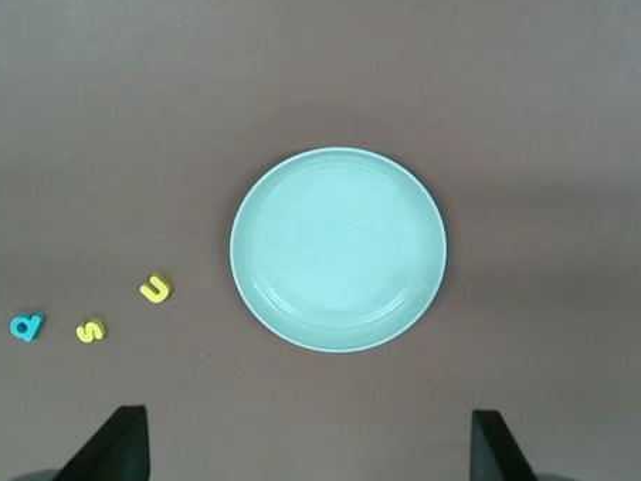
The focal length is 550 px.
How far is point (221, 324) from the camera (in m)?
0.548
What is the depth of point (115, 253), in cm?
52.7
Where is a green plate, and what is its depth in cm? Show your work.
Pixel: (336, 249)
Opposite edges: (230, 250), (447, 250)
Size in the image = 447 - 230 = 217 px
Real size: about 19.8 cm
Depth = focal length * real size / size in the image = 550 * 19.8 / 217 = 50.2 cm
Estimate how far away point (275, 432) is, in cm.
58.2
